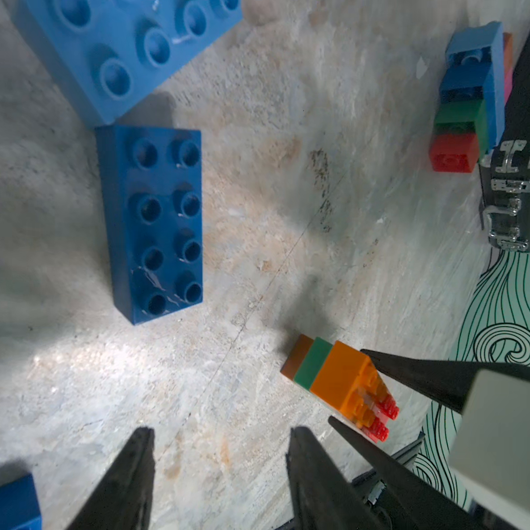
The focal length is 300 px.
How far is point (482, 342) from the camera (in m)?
0.651
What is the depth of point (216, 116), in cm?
13.1
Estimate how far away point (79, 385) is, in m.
0.123
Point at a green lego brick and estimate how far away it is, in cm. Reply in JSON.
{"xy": [311, 365], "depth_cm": 18.6}
